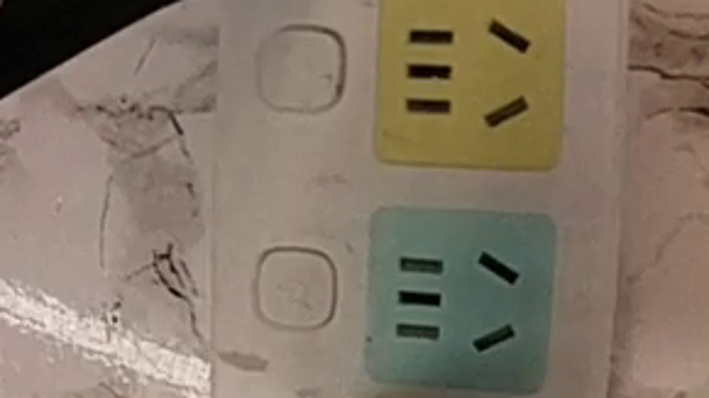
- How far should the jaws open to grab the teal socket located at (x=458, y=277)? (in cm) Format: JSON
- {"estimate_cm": 3.4}
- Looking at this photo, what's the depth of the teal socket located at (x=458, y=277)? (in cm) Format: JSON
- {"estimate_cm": 15.1}
